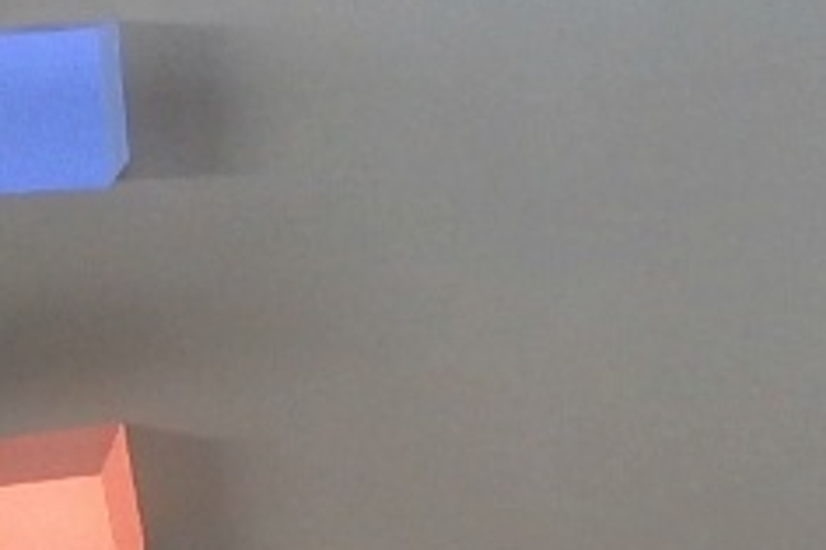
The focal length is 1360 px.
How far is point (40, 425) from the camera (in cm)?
59.8
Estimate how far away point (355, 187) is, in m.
0.573
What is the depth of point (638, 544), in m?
0.606
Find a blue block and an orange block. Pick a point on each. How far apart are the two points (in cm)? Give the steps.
Blue block: at (29, 96), depth ~ 50.3 cm
Orange block: at (43, 502), depth ~ 54.2 cm
Gap across the image ~ 15.9 cm
Depth gap = 54.2 - 50.3 = 3.9 cm
Distance = sqrt(gap across the image**2 + depth gap**2) = sqrt(15.9**2 + 3.9**2) = 16.4 cm
